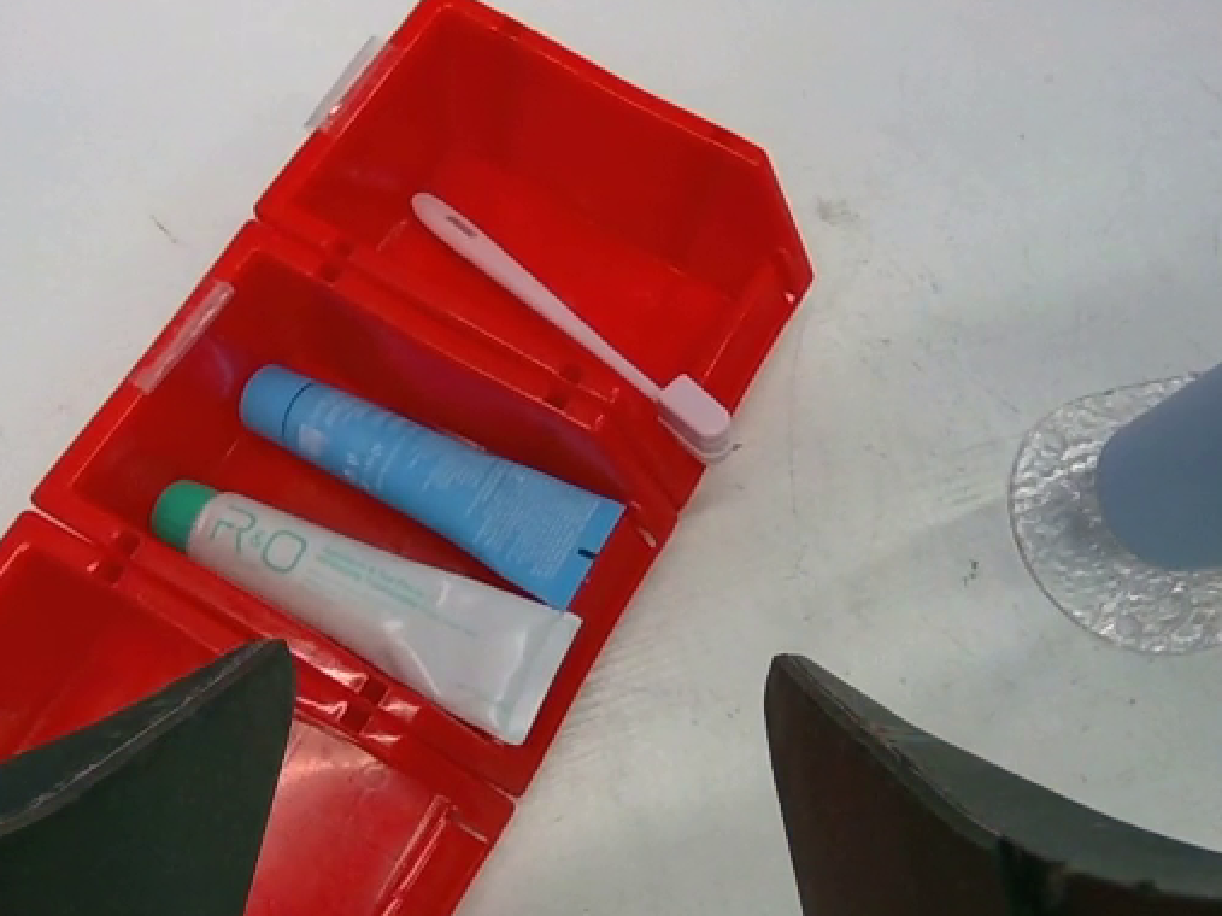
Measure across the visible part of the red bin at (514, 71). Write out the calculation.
True span ~ 18.0 cm
Edges: (124, 382), (572, 699)
Span in the image = sqrt((572 - 124)**2 + (699 - 382)**2) = 549 px
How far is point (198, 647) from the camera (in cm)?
28.7
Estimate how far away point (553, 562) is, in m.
0.331
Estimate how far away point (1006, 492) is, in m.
0.402
